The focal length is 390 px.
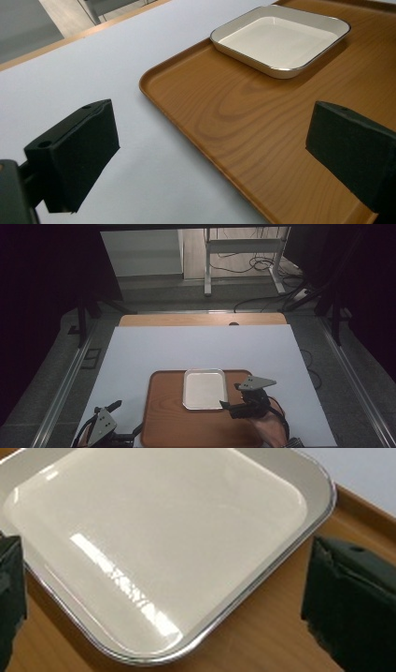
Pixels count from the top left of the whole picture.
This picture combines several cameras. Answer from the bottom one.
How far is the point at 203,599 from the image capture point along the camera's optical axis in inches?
7.56

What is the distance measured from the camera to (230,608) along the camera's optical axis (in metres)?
0.178

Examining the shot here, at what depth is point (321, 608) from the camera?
0.318 feet

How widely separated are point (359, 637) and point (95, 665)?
0.396 feet

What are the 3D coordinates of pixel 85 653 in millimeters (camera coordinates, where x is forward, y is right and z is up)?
(175, -52, -43)

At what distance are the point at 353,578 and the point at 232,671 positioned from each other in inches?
4.00

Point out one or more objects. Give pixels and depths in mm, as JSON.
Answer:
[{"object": "plate", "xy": [156, 511], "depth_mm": 217}]

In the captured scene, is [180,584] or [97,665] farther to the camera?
[180,584]

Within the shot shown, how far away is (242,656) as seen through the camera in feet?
0.590

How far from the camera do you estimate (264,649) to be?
0.598 ft

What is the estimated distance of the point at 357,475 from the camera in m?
0.244

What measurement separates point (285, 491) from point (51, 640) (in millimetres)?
149

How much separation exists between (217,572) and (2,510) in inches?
4.91

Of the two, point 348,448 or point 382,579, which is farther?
point 348,448

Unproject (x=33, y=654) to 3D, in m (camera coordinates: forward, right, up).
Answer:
(0.172, -0.076, -0.044)

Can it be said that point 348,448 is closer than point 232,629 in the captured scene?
No

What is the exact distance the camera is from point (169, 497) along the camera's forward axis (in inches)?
8.80

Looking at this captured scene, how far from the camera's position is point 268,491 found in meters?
0.228
